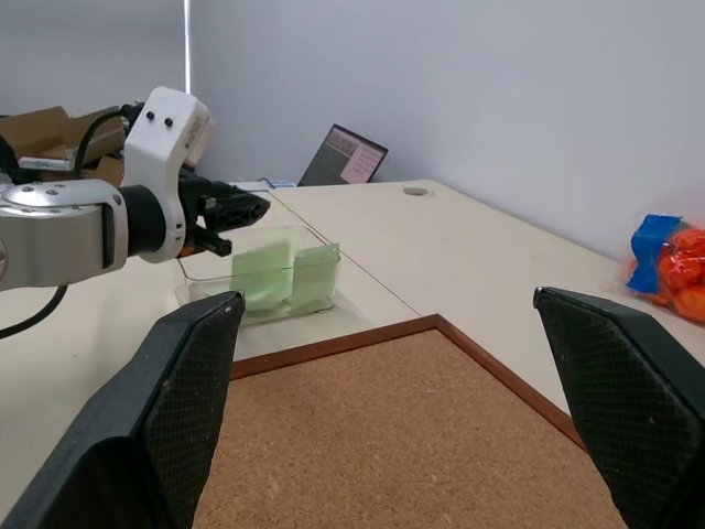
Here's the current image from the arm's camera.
Am I right that the spot at (557,215) is closer to the camera than the spot at (410,456), or not?
No
whether the spot at (427,192) is farther from the viewer than the spot at (250,319)
Yes
Report the depth value at the spot at (311,212). In centimeters, please. No need to be exact. Spell it out.
Seventy-three centimetres
Report the point-to-point distance between the spot at (191,159) and the spot at (557,215). In centimeters, please. No need to be exact. Spell it out.
Sixty-five centimetres
Depth to the spot at (40,431), please. In centimeters, please. No need to be exact. Spell it out.
Twenty-six centimetres
the camera and the spot at (191,159) more than 60 centimetres apart?
No
Measure the spot at (427,192) to the spot at (40,431), straight line. In centimeters, please. No need to be exact. Spell it out.
Seventy-eight centimetres
The spot at (410,456) and the spot at (250,319): distance in centimeters? No need to be exact. Spell it out.
Twenty centimetres
